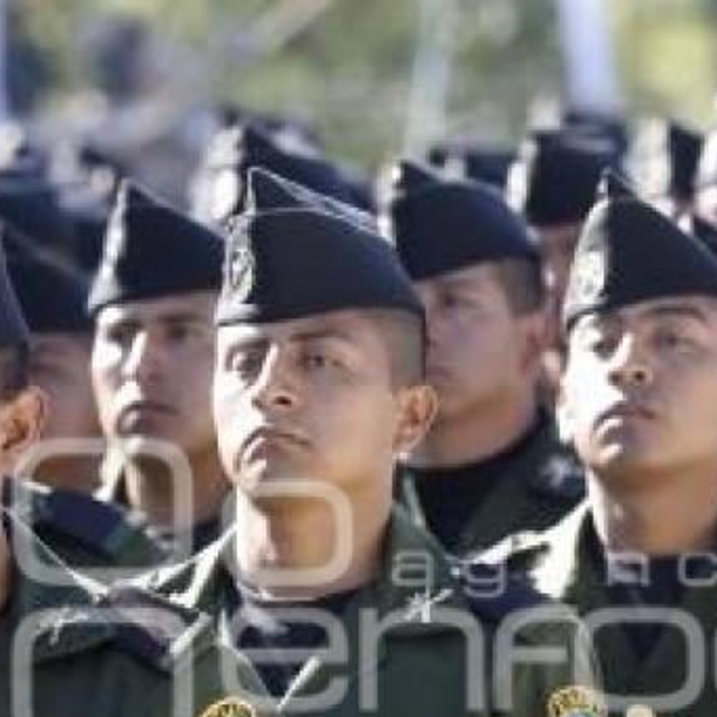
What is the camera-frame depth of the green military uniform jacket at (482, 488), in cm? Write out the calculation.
Edges: (417, 518), (573, 455)
True size parallel to the image plane ≈ 33.0 cm
Size in pixels = √((573 − 417)² + (518 − 455)²) = 168 px
Focal length ≈ 7650 px
Depth = focal length × true size / size in pixels = 7650 × 33.0 / 168 = 1502.7 cm
